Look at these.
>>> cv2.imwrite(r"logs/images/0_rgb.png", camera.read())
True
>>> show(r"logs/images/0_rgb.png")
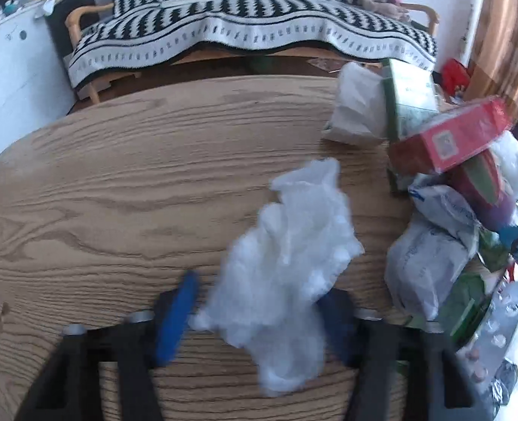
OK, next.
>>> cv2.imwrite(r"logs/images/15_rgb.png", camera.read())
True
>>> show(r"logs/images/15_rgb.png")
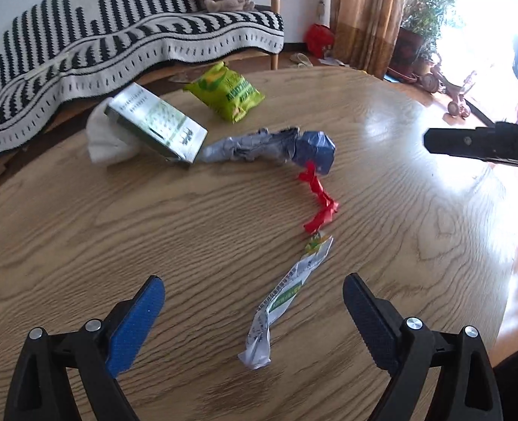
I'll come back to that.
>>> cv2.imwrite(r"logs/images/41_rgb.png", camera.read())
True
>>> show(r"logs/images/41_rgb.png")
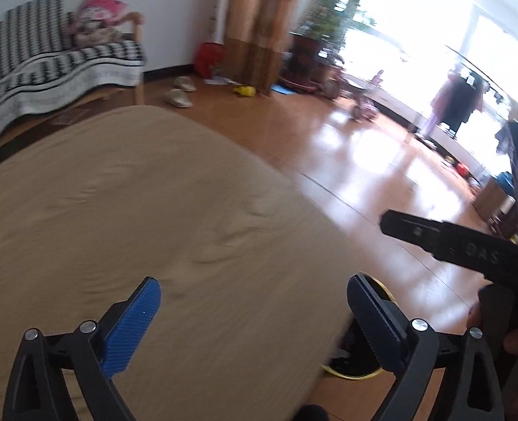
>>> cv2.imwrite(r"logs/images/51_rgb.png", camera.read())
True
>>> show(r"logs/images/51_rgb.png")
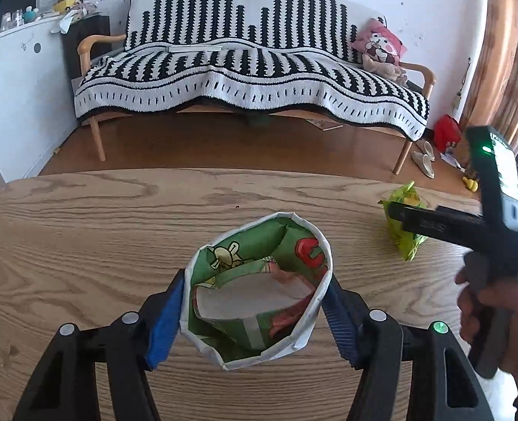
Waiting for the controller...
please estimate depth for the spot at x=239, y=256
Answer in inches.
It's 4.6 inches away.
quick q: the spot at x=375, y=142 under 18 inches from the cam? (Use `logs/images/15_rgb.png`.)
Yes.
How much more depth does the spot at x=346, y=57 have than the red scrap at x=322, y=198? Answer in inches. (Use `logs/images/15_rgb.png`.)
Around 59.2 inches, I think.
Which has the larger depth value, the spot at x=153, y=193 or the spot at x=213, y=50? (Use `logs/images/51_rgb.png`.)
The spot at x=213, y=50 is more distant.
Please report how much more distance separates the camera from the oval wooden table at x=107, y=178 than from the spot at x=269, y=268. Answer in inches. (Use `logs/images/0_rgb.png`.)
2.3 inches farther.
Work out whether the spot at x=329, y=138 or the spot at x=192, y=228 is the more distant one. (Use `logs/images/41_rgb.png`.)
Probably the spot at x=329, y=138.
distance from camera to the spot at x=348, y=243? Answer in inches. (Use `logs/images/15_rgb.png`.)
It's 7.2 inches away.
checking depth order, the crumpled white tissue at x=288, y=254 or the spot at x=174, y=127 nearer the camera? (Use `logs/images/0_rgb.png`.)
Closer: the crumpled white tissue at x=288, y=254
